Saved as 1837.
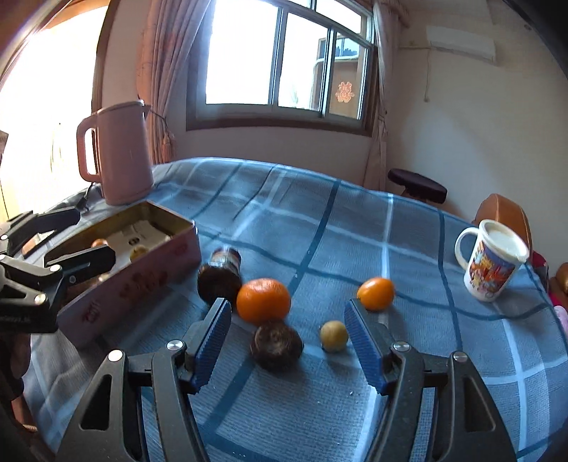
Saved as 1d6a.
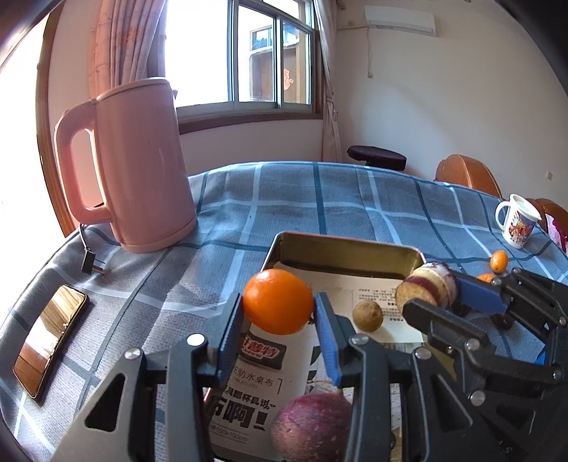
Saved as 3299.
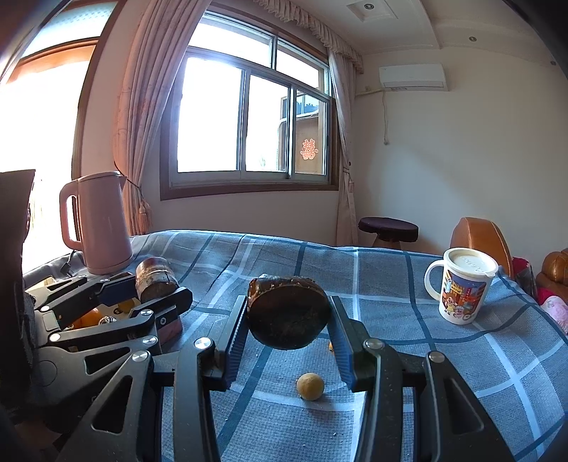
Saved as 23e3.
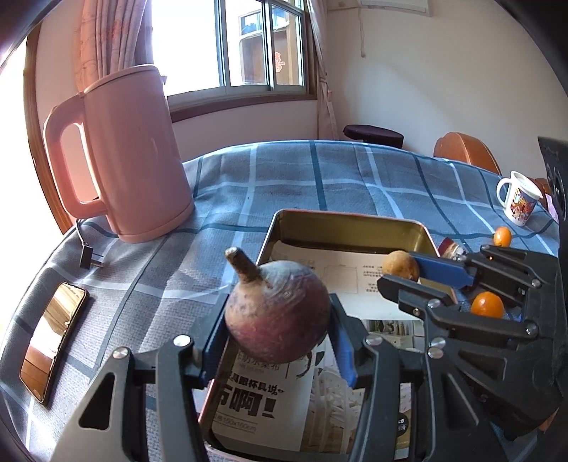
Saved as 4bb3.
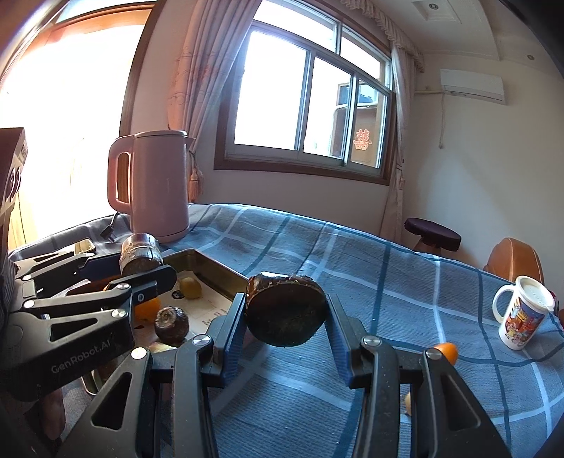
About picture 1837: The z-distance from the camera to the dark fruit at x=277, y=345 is 151 mm.
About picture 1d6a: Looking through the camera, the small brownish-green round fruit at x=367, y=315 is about 155 mm away.
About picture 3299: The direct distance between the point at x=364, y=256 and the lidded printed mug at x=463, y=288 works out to 193 mm.
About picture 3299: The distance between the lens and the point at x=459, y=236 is 1162 mm.
